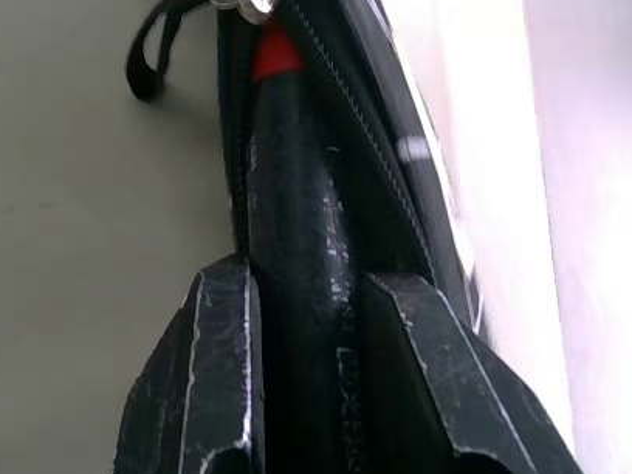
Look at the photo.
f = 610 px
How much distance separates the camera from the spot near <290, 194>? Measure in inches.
3.8 inches
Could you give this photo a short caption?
Gripper around a dark cylindrical object
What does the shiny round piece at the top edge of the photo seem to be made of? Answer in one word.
Metal
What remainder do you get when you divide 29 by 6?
Dividing 29 by 6 leaves a remainder of 5.
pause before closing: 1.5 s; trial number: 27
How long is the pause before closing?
1.5 seconds
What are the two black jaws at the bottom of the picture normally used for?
Gripping and holding objects
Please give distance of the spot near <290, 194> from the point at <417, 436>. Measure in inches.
1.7 inches
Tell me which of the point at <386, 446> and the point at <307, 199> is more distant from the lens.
the point at <307, 199>
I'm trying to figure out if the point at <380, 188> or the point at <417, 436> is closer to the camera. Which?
the point at <417, 436>
